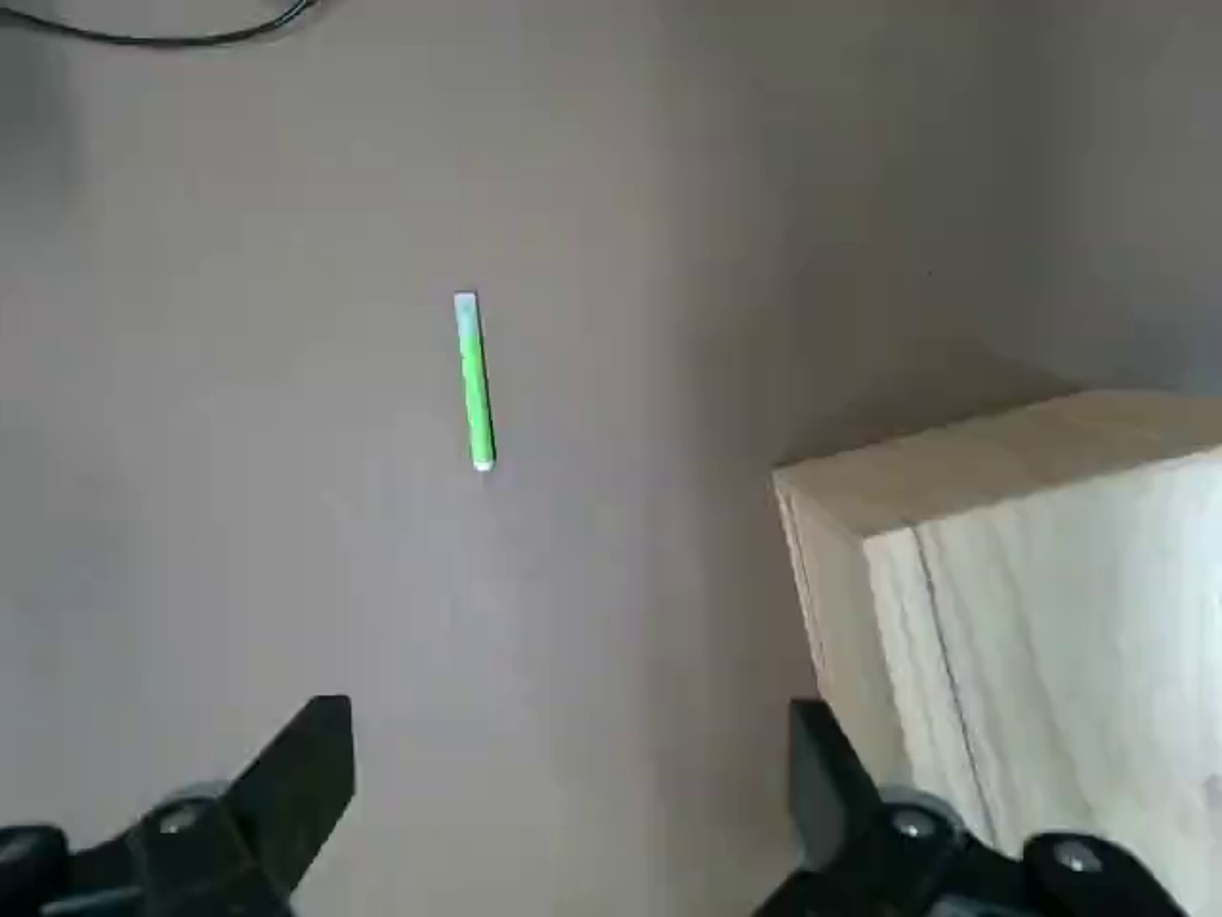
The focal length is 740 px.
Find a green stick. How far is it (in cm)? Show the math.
Pixel: (474, 379)
Edges: (465, 291), (484, 471)
Apparent span = √((484 − 465)² + (471 − 291)²) = 181 px
Actual span ≈ 13.7 cm
Depth = focal length × actual span / apparent span = 740 × 13.7 / 181 = 56.0 cm
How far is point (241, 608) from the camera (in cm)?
58.9
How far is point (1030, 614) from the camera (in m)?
0.383
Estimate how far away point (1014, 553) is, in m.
0.378
